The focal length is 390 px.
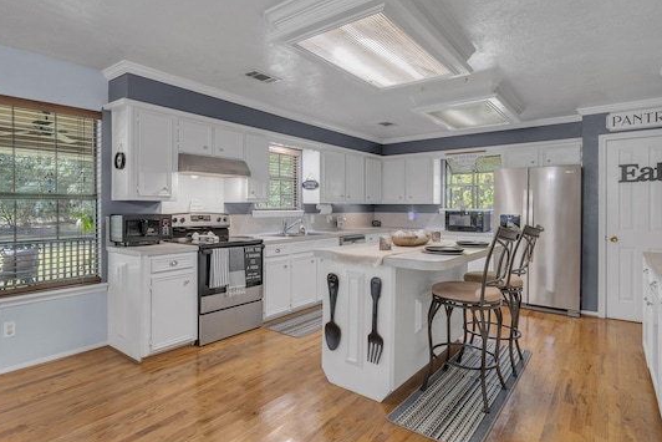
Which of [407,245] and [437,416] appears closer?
[437,416]

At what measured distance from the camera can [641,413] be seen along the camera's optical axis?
2569mm

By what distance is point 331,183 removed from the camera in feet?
19.2

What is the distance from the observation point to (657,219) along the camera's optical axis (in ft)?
15.1

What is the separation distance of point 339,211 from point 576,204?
3.22 m

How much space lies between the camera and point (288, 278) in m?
4.55

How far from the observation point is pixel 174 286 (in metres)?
3.35

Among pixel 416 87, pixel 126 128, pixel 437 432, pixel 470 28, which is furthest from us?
pixel 416 87

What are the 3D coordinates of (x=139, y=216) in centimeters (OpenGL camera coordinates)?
(-172, 4, -342)

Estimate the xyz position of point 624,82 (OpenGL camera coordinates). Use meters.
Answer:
(2.80, 1.33, -3.98)

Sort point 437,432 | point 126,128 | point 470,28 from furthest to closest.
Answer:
point 126,128 > point 470,28 > point 437,432

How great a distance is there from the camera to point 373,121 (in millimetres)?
5613

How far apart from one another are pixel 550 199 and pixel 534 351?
2122 millimetres

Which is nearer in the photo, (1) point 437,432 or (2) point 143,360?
(1) point 437,432

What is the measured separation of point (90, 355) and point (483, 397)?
313 cm

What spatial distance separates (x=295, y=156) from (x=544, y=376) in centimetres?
395

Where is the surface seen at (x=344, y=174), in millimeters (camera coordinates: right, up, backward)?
(186, 711, -6102)

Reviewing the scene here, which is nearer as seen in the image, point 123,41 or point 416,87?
point 123,41

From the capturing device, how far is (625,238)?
4763 millimetres

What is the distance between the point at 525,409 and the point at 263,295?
256 centimetres

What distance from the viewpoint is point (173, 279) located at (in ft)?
11.0

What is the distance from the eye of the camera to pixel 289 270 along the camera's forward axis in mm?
4562

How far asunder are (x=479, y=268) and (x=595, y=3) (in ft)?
11.7
